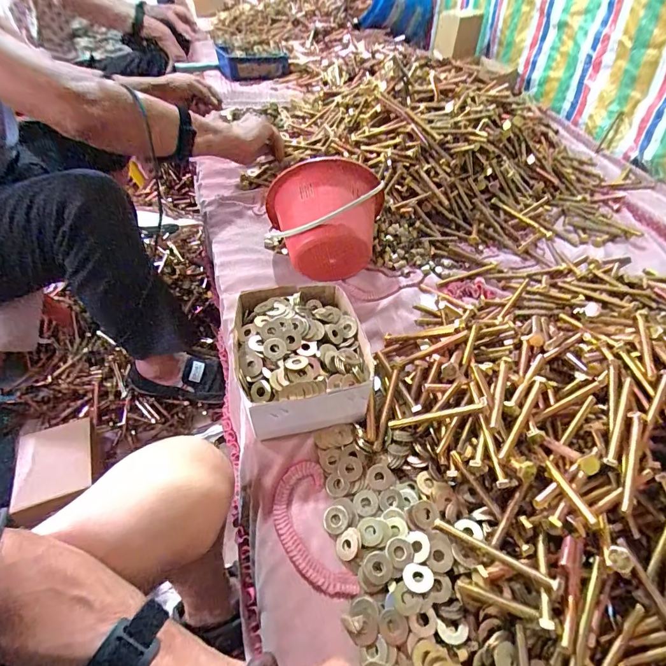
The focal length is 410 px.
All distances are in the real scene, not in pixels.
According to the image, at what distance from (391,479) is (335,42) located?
183.7 cm

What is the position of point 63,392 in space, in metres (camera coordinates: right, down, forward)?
(-0.625, 0.138, 0.943)

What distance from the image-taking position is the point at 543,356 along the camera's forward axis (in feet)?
1.53

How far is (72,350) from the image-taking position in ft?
3.13

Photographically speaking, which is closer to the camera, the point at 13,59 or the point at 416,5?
the point at 13,59

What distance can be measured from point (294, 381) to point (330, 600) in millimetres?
202

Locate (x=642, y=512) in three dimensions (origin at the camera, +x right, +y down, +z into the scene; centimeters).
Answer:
(30.2, 17.5, 39.7)

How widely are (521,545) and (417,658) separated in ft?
0.42

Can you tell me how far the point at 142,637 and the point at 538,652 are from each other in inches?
11.99

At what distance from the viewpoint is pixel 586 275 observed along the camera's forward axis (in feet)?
2.11

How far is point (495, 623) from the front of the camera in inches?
13.14

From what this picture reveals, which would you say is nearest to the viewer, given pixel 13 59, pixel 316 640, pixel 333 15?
pixel 316 640

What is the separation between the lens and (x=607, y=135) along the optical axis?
1043 millimetres

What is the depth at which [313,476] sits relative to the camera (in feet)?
1.39

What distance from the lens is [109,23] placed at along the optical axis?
100.8 cm

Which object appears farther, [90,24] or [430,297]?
[90,24]

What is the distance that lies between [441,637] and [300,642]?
118 millimetres

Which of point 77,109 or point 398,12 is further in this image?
point 398,12

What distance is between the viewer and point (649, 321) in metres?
0.49

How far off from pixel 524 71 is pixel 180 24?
1072 millimetres

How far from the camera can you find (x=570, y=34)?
110.6 centimetres

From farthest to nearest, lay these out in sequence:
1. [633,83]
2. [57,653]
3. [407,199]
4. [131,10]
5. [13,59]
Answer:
[131,10]
[633,83]
[407,199]
[13,59]
[57,653]

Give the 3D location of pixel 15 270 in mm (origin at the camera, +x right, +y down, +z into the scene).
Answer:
(-535, -105, 685)
